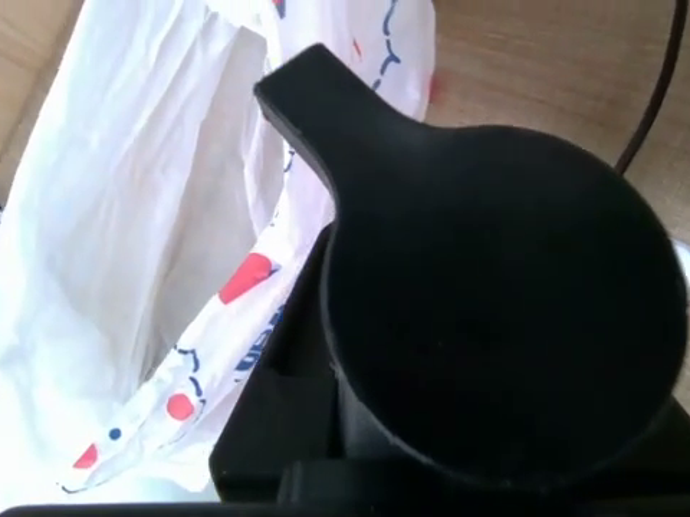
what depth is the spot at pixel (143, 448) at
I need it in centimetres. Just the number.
23.1
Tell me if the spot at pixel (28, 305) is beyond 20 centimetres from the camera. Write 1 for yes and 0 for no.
1
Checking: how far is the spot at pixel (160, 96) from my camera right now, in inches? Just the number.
12.3
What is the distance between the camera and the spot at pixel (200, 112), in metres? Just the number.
0.332
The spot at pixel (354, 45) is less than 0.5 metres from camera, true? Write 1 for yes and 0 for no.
1
